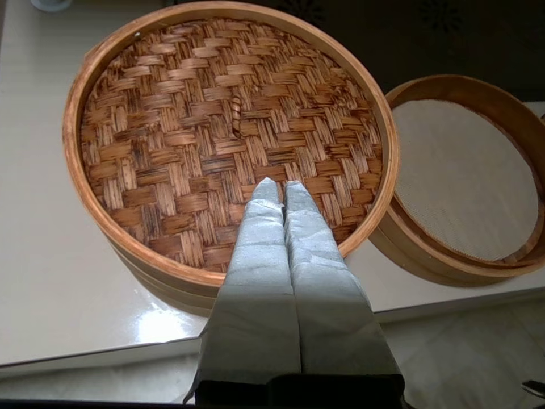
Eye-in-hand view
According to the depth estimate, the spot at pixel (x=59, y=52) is 17 inches from the camera.
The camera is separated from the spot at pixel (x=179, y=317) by 15 inches.
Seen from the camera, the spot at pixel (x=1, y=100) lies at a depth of 16 inches.
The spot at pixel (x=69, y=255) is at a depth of 15 inches.
